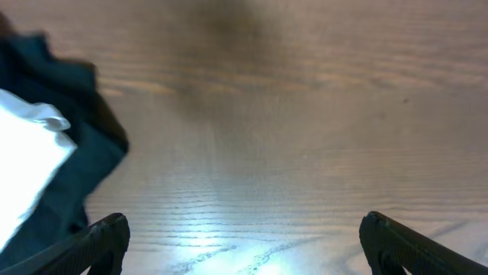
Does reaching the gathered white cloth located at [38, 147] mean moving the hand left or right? left
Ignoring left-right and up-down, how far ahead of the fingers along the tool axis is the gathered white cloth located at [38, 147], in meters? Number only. 0.099
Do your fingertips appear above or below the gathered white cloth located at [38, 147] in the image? below
